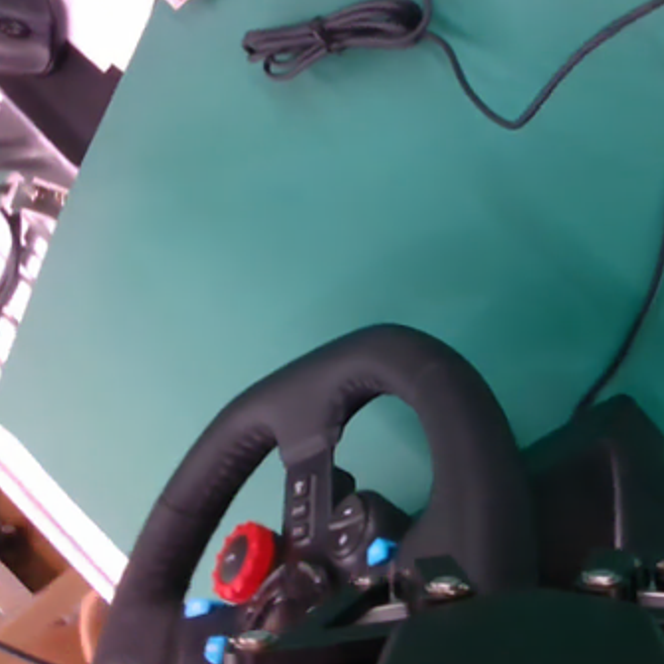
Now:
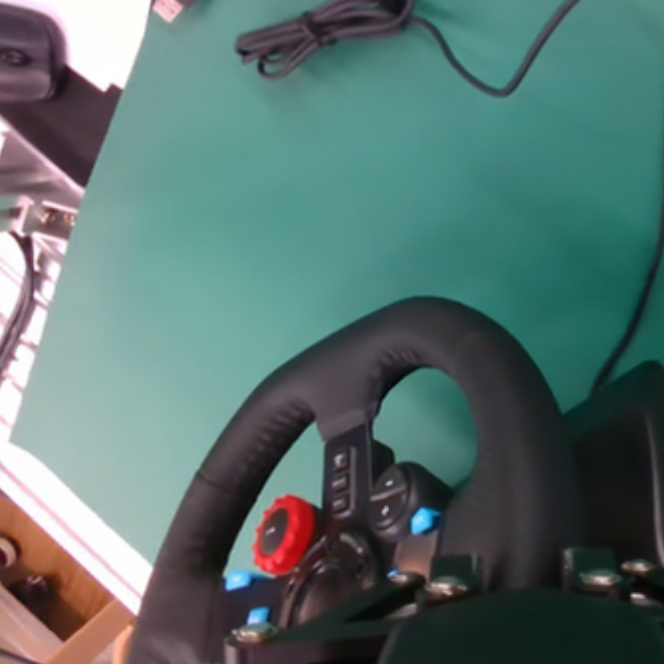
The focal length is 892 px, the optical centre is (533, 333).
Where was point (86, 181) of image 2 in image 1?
[80, 160]
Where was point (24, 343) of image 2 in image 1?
[6, 317]
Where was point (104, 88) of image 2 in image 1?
[104, 68]
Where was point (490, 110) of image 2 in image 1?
[497, 136]
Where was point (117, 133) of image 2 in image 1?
[115, 117]
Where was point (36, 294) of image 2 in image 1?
[21, 268]
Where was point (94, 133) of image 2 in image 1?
[91, 113]
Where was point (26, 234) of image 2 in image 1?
[15, 211]
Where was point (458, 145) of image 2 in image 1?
[463, 166]
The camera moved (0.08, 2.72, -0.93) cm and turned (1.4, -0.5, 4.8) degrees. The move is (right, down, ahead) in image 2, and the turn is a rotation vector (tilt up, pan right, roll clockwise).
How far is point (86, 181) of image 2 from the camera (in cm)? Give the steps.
In image 1: (80, 160)
Lens distortion: small
With the camera's turn undone = (80, 160) rotated by (-1.4, 0.5, -4.8) degrees = (80, 221)
Disparity in y = 221 − 181 = 40 px
Pixels from centre = 221 − 333 = -112 px
Depth = (focal length × move down − pixels from centre × move ahead) ÷ disparity = (892 × 2.72 − (-112) × (-0.93)) ÷ 40 = (2426.24 − 104.16) ÷ 40 = 2322.08 ÷ 40 = 58.1 cm
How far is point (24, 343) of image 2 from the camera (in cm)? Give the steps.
In image 1: (6, 317)
Lens distortion: small
With the camera's turn undone = (6, 317) rotated by (-1.4, 0.5, -4.8) degrees = (18, 382)
Disparity in y = 382 − 343 = 39 px
Pixels from centre = 382 − 333 = 49 px
Depth = (focal length × move down − pixels from centre × move ahead) ÷ disparity = (892 × 2.72 − 49 × (-0.93)) ÷ 39 = (2426.24 − (-45.57)) ÷ 39 = 2471.81 ÷ 39 = 63.4 cm
